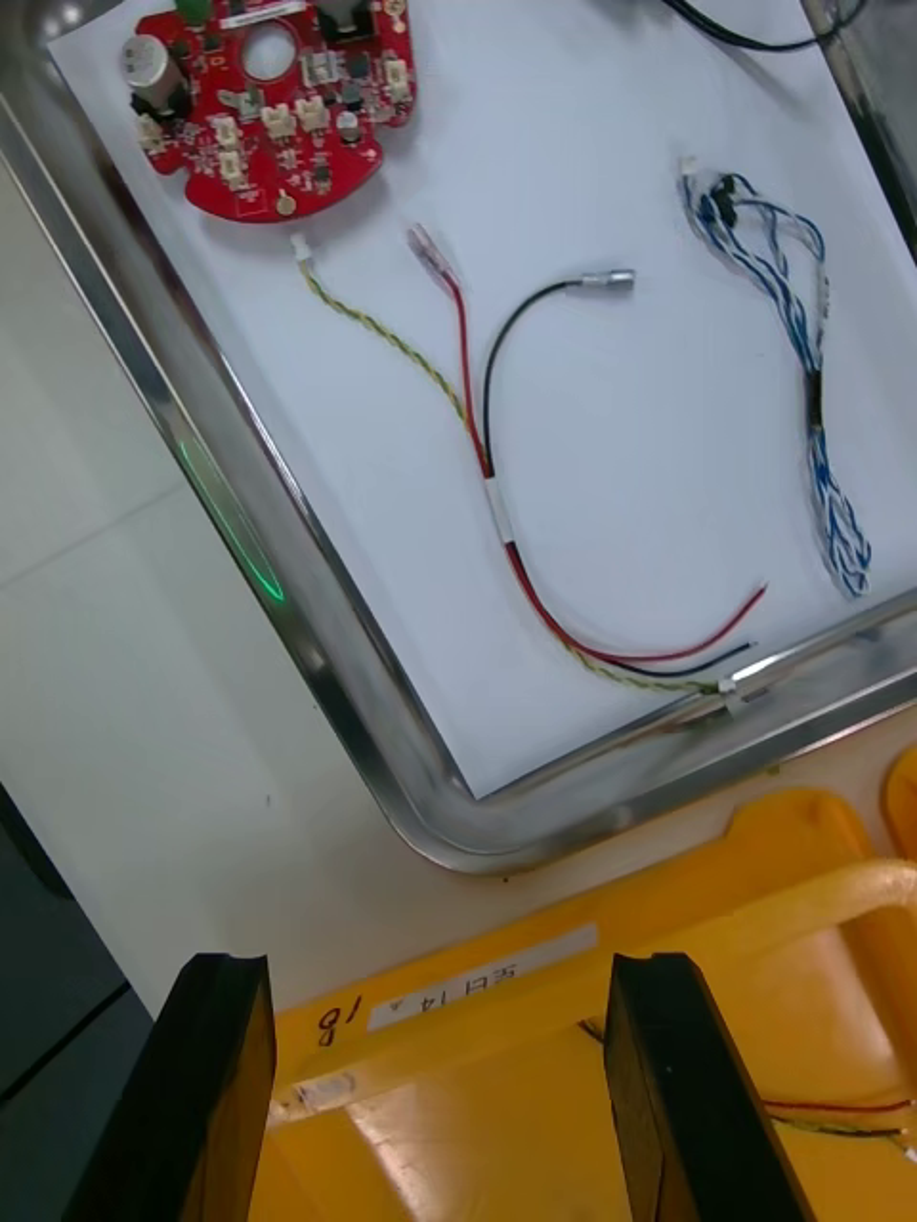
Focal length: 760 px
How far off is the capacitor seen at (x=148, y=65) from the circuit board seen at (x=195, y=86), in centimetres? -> approximately 1.8 cm
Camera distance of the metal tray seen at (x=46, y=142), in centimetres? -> approximately 23.3 cm
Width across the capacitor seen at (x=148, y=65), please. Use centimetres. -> approximately 1.6 cm
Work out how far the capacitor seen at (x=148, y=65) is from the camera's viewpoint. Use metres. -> approximately 0.225 m
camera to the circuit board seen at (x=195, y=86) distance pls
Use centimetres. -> approximately 23.9 cm
